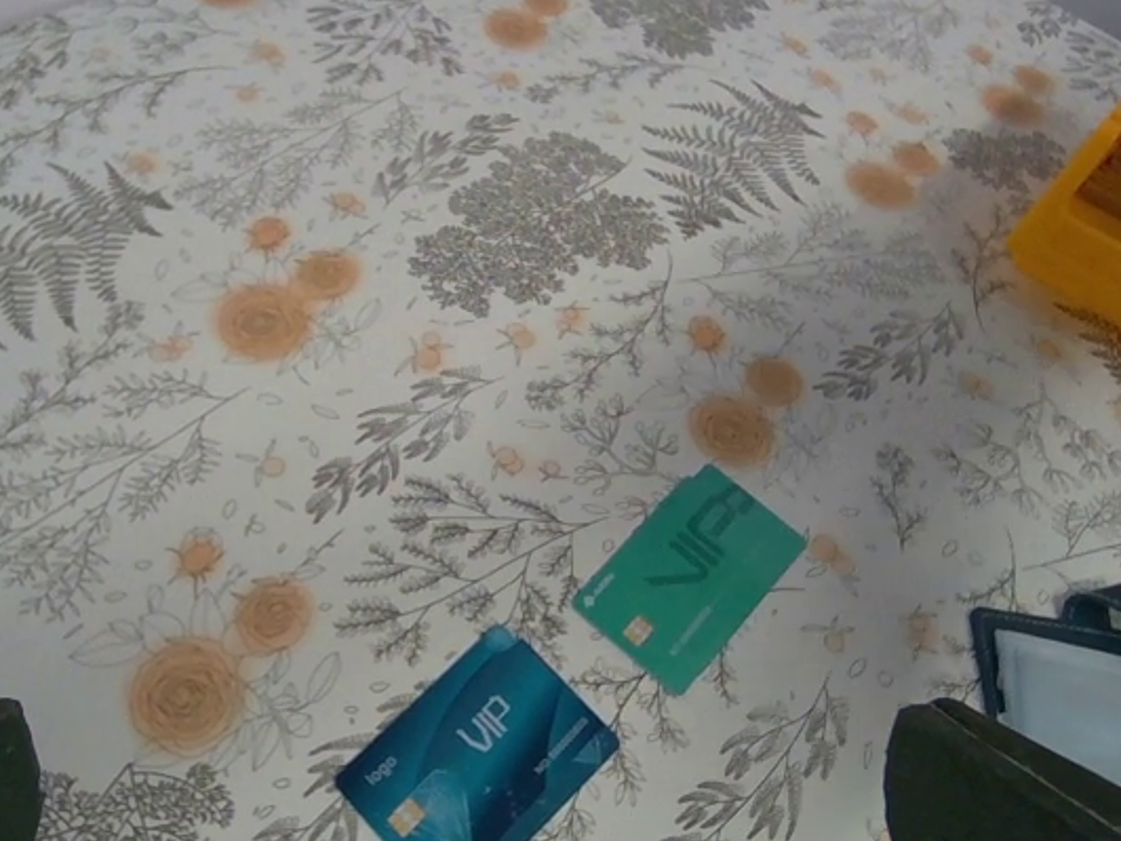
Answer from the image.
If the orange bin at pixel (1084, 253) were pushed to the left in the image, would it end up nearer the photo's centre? yes
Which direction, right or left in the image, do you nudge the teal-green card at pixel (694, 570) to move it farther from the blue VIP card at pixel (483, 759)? right
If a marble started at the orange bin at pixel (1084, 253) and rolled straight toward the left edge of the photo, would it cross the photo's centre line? yes
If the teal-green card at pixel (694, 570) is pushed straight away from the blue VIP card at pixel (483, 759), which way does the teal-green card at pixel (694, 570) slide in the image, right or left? right
